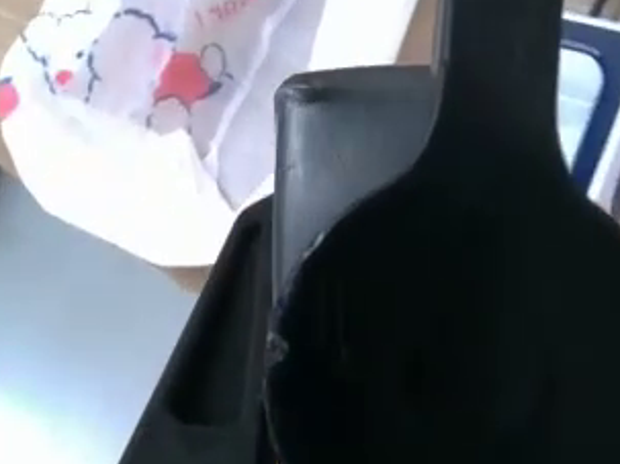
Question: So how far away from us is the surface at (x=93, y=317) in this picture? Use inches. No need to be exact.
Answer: 65

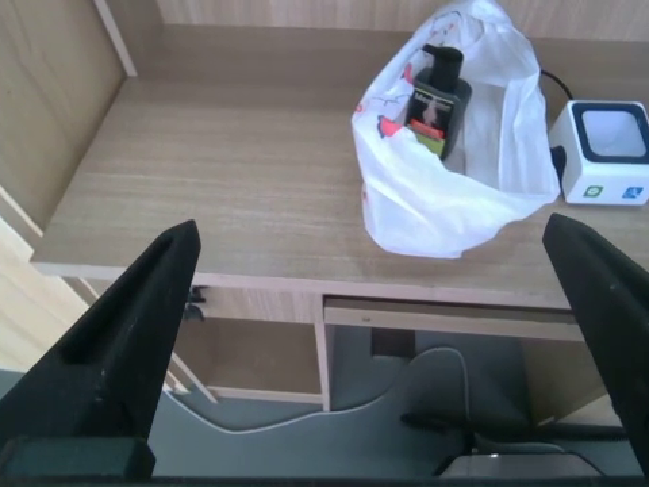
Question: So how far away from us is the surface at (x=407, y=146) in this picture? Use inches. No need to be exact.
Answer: 16

